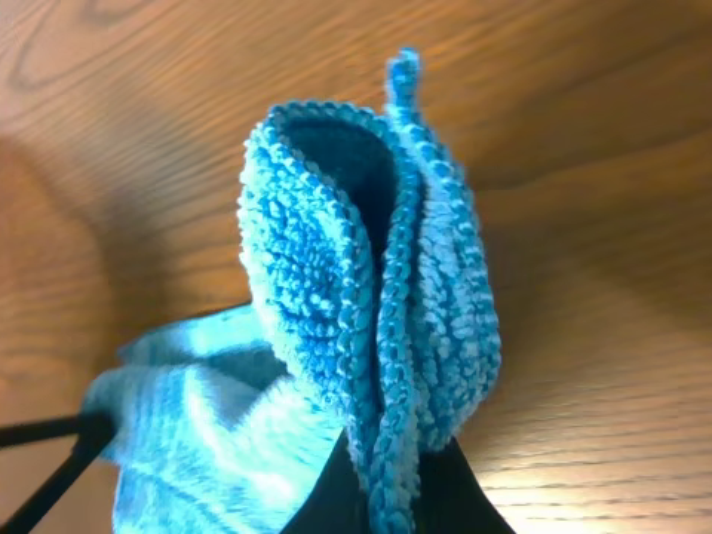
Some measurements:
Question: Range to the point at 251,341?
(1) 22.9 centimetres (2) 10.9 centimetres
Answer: 1

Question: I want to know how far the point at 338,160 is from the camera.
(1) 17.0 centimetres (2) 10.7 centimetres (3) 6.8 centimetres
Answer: 2

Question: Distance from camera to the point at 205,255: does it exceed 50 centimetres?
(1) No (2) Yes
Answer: 1

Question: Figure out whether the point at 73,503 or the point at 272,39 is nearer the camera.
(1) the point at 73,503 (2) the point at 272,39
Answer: 2

